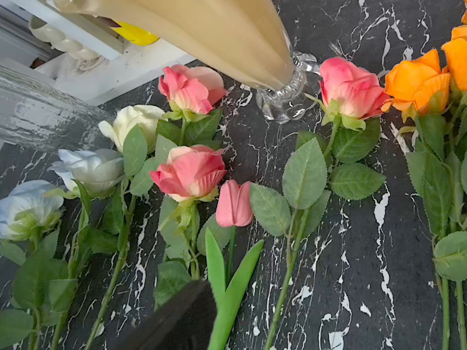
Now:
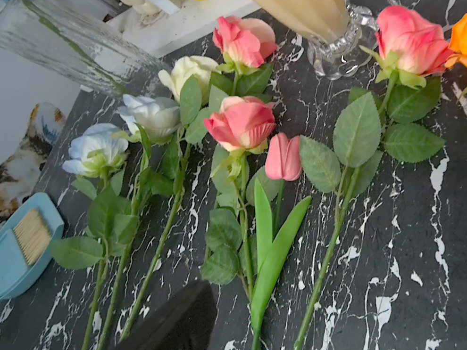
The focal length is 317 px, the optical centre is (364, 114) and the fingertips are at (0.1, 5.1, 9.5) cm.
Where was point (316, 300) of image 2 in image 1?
[271, 344]
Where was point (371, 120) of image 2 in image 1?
[317, 163]
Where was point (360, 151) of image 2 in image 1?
[308, 193]
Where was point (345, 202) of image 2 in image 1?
[296, 243]
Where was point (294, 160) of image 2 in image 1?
[245, 207]
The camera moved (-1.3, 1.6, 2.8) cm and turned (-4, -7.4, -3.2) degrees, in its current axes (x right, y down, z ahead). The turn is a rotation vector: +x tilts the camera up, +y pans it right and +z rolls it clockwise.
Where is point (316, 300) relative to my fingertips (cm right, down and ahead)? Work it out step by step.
Match in image 1: (271, 344)
Lens distortion: small, but non-square pixels can throw off triangulation
Depth ≈ 26.9 cm
Right of the camera ≈ -4.1 cm
Down from the camera ≈ 14.7 cm
Offset = (right, down, depth) - fingertips = (-4.1, 14.7, 26.9) - (0.1, 5.1, 9.5) = (-4.2, 9.6, 17.4) cm
Between the fingers? no
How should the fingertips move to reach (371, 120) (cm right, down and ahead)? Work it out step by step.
Match in image 1: (317, 163)
Lens distortion: small, but non-square pixels can throw off triangulation
Depth ≈ 28.4 cm
Right of the camera = (x - centre x) · depth / focal length = (371 - 364) · 28.4 / 317 = 0.6 cm
Down from the camera = (y - centre y) · depth / focal length = (120 - 114) · 28.4 / 317 = 0.5 cm
Offset = (right, down, depth) - fingertips = (0.6, 0.5, 28.4) - (0.1, 5.1, 9.5) = (0.5, -4.6, 18.9) cm
Between the fingers? no
